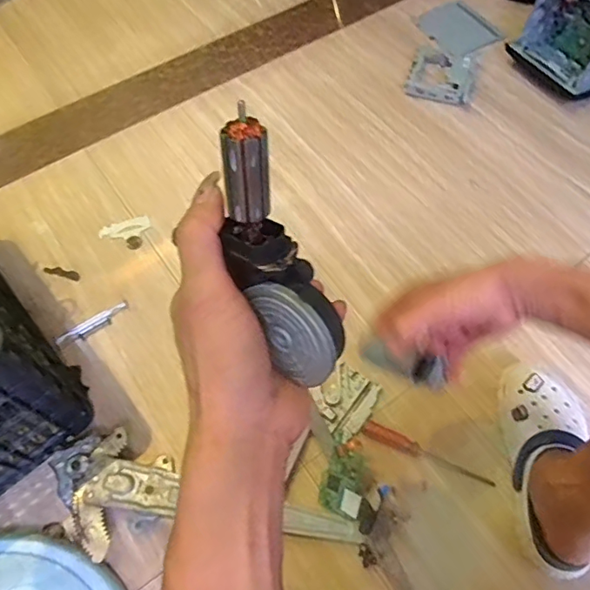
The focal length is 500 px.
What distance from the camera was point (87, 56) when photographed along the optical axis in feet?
3.785

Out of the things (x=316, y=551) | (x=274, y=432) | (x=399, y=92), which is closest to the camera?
(x=274, y=432)

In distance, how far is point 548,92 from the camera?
1043 mm

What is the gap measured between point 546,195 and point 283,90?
58.4 cm

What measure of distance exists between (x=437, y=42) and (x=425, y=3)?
0.146m

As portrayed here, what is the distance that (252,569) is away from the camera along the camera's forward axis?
22.7cm

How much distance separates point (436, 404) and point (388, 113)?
0.617 meters

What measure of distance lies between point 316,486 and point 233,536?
0.504m

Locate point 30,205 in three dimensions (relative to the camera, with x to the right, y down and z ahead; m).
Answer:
(-0.511, -0.173, 0.965)

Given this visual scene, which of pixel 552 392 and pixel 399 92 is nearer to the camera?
pixel 552 392

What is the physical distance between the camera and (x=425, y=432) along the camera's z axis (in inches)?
28.73

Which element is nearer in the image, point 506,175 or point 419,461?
point 419,461

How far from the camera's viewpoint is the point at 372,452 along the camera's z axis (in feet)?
2.374

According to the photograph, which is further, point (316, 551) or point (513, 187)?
point (513, 187)

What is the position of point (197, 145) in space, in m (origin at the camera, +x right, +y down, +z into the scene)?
(-0.199, -0.304, 1.016)

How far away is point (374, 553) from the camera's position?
0.640 m

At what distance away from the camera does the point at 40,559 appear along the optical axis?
0.639 metres

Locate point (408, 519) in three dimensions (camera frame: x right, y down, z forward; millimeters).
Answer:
(155, 307, 680)

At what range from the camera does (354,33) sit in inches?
46.29

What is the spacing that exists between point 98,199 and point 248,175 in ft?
2.743

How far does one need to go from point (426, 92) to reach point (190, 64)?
527mm

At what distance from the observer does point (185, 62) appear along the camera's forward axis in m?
1.124

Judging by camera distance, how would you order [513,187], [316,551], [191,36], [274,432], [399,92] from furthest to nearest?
[191,36], [399,92], [513,187], [316,551], [274,432]
